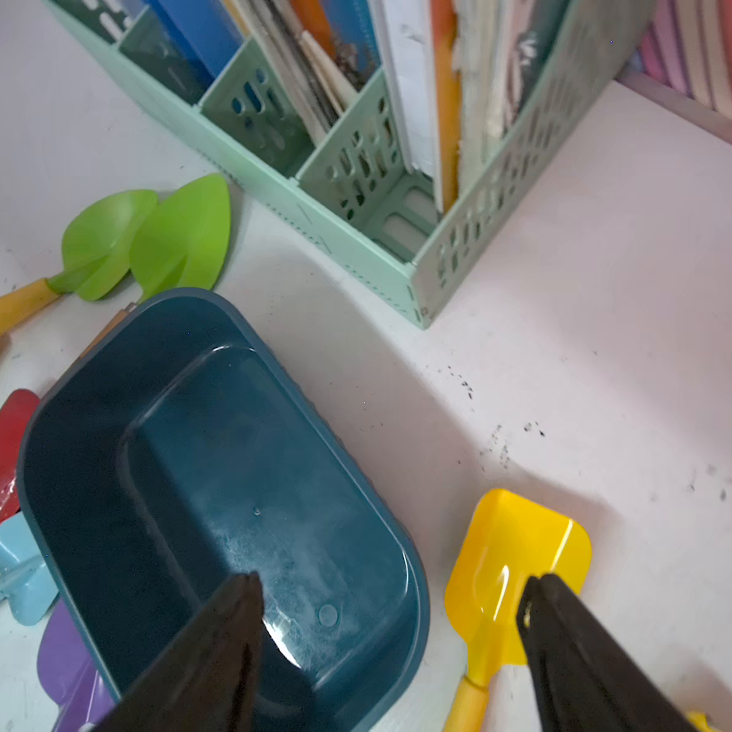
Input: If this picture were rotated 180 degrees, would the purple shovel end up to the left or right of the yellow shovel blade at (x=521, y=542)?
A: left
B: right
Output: B
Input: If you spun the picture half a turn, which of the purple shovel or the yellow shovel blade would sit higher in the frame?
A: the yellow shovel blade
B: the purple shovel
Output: B
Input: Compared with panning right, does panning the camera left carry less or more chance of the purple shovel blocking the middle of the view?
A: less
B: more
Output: B
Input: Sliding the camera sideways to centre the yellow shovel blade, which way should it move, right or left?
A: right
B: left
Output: A
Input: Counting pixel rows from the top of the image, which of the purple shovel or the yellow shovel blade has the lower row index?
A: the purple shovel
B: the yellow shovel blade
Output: B
